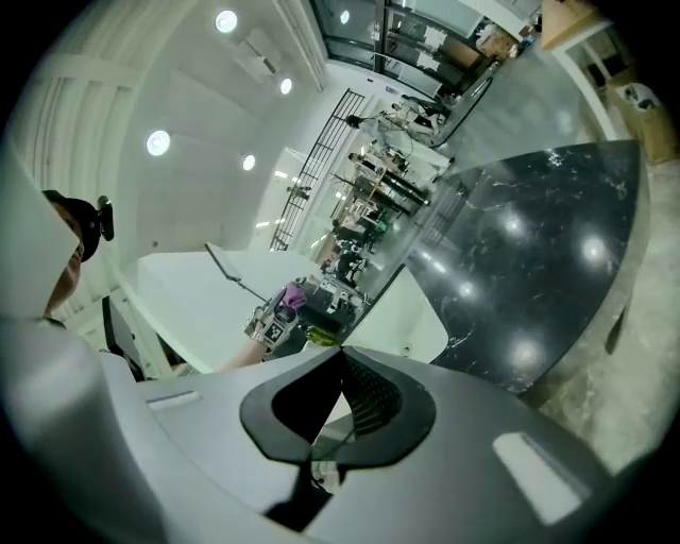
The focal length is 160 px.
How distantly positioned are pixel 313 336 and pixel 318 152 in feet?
20.502

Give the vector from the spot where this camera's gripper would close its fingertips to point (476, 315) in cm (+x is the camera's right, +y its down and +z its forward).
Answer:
(16.1, -0.4, 4.5)

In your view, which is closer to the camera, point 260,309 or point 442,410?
point 442,410

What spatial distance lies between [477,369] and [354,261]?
155.20 inches

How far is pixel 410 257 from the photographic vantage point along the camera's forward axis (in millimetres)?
425

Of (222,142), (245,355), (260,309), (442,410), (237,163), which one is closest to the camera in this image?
(442,410)

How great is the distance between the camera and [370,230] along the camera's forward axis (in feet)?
12.614

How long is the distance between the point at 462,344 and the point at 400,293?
0.310m

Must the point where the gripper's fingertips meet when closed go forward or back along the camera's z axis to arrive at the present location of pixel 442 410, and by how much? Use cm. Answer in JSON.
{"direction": "back", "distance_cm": 6.6}

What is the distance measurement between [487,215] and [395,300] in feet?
1.090

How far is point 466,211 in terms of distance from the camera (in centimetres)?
25.2

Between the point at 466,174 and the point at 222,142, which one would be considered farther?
the point at 222,142

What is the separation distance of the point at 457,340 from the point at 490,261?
106 mm

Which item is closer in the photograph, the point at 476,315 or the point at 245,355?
the point at 476,315

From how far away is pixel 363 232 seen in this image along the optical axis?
12.194ft

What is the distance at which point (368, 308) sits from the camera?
0.532 meters

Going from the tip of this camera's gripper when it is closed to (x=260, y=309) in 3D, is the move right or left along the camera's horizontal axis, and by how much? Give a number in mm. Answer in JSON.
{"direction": "left", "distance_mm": 255}

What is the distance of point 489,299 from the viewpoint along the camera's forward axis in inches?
5.66

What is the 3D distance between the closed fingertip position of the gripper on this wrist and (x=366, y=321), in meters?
0.449

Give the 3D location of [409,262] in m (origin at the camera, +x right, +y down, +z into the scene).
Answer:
(0.180, -0.025, 0.416)

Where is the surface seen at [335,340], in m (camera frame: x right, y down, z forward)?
(-0.031, 0.292, 0.660)

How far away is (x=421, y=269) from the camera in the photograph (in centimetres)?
33.6

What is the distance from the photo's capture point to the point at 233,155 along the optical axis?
365.1 centimetres

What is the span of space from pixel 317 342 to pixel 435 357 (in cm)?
56.4

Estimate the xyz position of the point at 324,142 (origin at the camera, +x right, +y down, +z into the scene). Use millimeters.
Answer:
(-623, -4492, 4739)

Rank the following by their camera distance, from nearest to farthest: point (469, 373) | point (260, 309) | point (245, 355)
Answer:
point (469, 373) < point (245, 355) < point (260, 309)

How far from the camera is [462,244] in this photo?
23.1 centimetres
